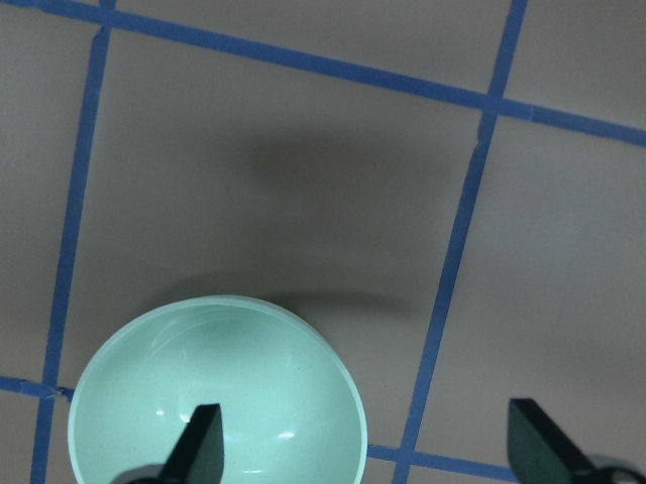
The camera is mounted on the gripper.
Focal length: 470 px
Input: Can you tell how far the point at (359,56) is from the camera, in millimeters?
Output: 265
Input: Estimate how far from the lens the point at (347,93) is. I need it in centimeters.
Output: 26.8
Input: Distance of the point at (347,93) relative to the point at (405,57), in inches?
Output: 1.5
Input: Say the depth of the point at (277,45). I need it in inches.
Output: 10.4
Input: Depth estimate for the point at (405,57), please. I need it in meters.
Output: 0.266
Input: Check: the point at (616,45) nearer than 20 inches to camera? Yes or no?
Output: Yes.
